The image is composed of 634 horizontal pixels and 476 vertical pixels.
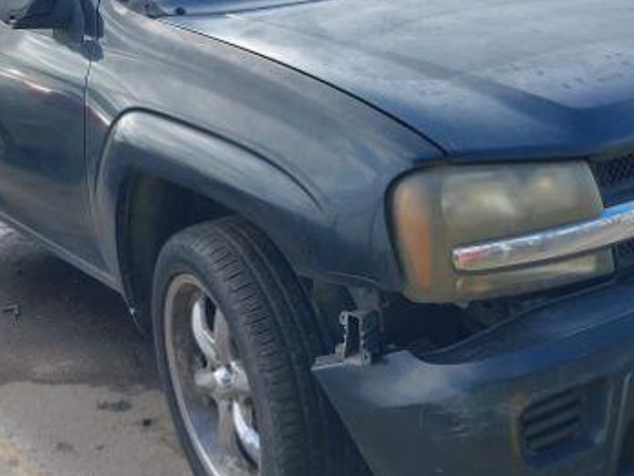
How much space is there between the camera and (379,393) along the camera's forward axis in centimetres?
215

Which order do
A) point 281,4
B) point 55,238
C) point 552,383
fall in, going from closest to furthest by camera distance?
point 552,383 → point 281,4 → point 55,238

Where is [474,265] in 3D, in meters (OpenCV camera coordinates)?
(0.32, 0.06, 2.11)

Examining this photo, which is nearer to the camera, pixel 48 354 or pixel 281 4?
pixel 281 4

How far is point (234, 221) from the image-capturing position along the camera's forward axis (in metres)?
2.63

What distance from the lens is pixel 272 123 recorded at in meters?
2.38

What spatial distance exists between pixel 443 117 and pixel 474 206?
21 cm

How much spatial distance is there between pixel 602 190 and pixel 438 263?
1.36 ft

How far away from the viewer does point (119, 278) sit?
126 inches

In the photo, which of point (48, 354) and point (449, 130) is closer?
point (449, 130)

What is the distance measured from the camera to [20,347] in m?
4.24

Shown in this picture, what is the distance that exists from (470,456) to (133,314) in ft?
4.74

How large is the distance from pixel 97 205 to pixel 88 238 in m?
0.27

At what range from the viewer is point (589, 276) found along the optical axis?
86.4 inches

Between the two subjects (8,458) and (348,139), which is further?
(8,458)

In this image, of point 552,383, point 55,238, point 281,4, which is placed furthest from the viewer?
point 55,238

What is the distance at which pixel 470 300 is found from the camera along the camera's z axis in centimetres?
214

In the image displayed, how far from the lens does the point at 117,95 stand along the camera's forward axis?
2913 mm

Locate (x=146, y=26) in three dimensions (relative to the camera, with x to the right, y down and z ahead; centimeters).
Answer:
(-48, -59, 289)

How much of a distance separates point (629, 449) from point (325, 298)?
0.75 m

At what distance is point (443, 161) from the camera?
2.12 metres

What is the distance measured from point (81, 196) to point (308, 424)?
3.98ft

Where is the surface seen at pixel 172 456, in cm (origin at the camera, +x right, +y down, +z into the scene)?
(-46, 69, 335)
